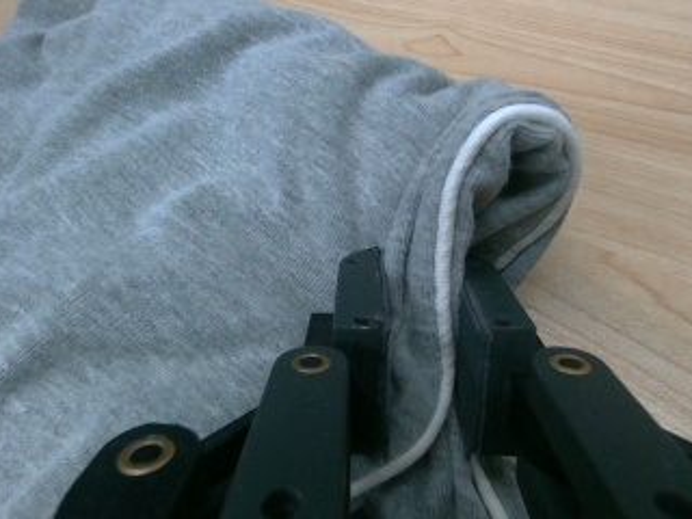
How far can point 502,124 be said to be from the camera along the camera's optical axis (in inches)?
2.97

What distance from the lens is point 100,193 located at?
105 millimetres

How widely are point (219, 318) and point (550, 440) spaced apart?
0.195ft

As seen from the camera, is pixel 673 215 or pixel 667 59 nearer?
pixel 673 215

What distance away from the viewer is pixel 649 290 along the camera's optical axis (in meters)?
0.109

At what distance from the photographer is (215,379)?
0.085 metres

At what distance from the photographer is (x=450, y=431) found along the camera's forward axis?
0.249 feet

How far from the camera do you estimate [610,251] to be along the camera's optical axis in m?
0.116

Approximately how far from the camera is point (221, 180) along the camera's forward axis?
98 mm

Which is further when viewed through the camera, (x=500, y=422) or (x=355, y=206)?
(x=355, y=206)

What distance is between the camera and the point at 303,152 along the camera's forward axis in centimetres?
9.7

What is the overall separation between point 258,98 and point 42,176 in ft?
0.185

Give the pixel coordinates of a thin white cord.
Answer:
(446,271)

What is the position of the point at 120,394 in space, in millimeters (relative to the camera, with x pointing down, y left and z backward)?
(24, 40, -86)

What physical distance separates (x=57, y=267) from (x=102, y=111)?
0.156ft

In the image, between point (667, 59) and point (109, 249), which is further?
point (667, 59)

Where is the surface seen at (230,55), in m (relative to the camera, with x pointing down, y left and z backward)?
(-0.053, 0.030, -0.123)

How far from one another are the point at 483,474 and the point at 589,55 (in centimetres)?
13.8
